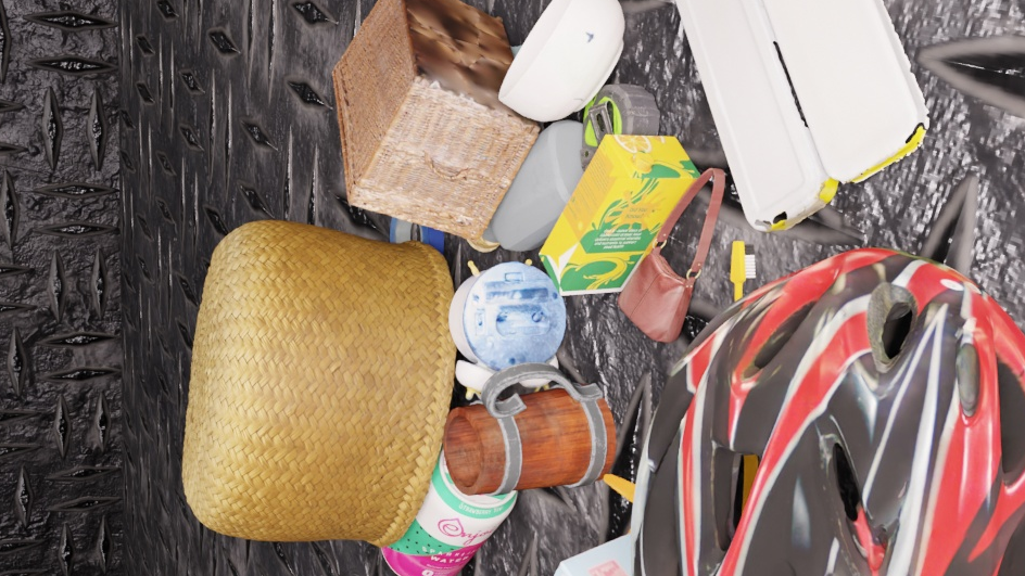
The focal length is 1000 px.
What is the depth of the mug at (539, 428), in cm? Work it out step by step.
Opposite edges: (444, 430), (615, 432)
Physical span: about 12.8 cm
Apparent span = sqrt((615 - 444)^2 + (432 - 430)^2) = 171 px
Depth = focal length * physical span / apparent span = 1000 * 12.8 / 171 = 74.9 cm
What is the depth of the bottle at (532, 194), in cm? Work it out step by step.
Opposite edges: (575, 120), (489, 250)
Physical span: about 12.4 cm
Apparent span = sqrt((575 - 489)^2 + (250 - 120)^2) = 156 px
Depth = focal length * physical span / apparent span = 1000 * 12.4 / 156 = 79.5 cm
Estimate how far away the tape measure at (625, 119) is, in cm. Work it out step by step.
Opposite edges: (649, 92), (584, 169)
Physical span: about 7.1 cm
Apparent span = sqrt((649 - 584)^2 + (169 - 92)^2) = 101 px
Depth = focal length * physical span / apparent span = 1000 * 7.1 / 101 = 70.3 cm
